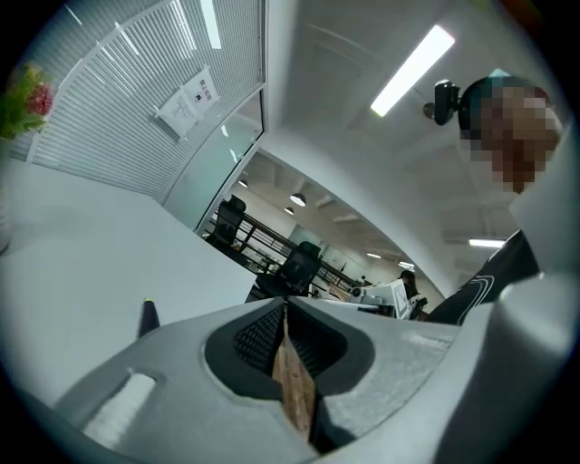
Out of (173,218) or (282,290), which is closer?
(173,218)

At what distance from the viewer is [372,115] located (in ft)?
5.984

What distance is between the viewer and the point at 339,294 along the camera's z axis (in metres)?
2.005

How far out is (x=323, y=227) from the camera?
4369mm

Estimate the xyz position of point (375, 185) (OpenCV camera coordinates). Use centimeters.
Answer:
(181.2, -94.3, 251.3)

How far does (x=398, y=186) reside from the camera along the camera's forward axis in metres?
2.599

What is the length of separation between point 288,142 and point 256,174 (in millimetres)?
2245

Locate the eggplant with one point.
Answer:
(148, 314)

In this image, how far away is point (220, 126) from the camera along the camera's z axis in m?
1.085

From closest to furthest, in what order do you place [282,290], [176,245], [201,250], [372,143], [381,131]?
1. [176,245]
2. [201,250]
3. [282,290]
4. [381,131]
5. [372,143]

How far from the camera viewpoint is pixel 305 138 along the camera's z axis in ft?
7.516

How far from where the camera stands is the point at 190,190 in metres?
1.376

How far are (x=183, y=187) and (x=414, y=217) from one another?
4534 mm

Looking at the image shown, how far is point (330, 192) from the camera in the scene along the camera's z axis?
2.409 metres

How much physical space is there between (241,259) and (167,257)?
164.2 cm

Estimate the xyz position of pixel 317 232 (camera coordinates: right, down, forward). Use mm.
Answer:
(918, 70, 4331)

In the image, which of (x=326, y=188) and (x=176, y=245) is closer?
(x=176, y=245)

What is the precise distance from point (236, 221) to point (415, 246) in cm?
417.2
